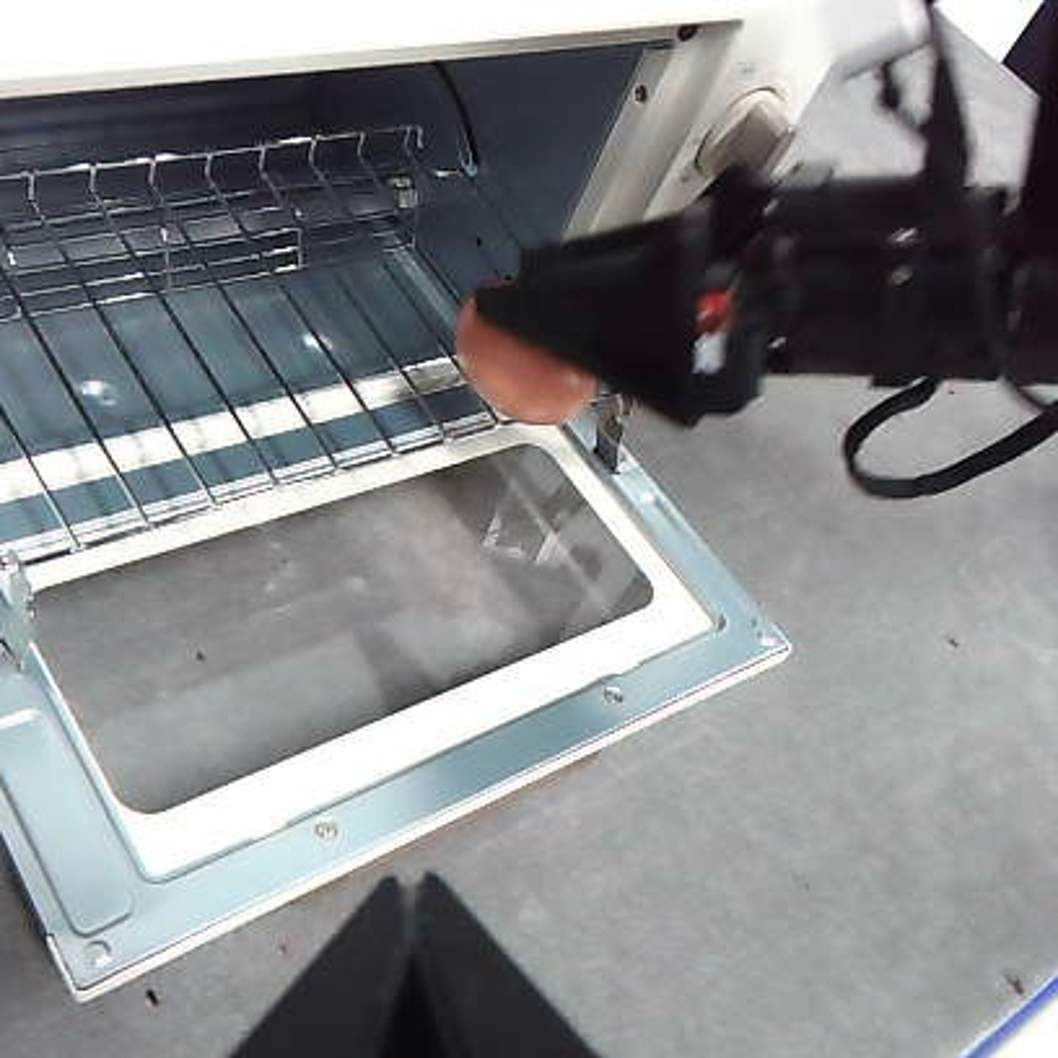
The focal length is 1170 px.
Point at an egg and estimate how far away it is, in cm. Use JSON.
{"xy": [519, 364], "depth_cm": 38.7}
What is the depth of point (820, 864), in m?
0.456
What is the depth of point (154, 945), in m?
0.322
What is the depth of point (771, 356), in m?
0.342
